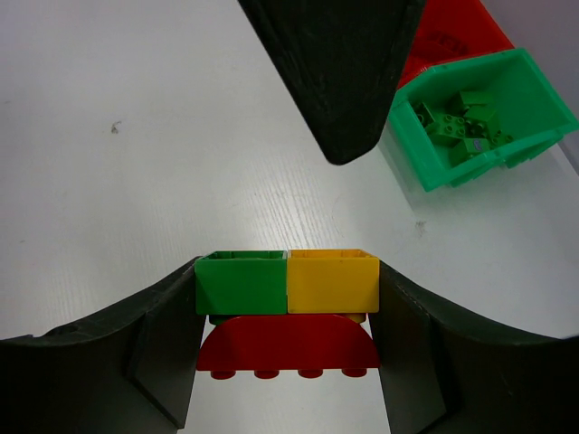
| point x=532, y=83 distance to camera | 41 cm |
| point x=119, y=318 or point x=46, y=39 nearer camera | point x=119, y=318 |
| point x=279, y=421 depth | 31 cm |
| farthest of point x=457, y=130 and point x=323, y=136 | point x=457, y=130 |
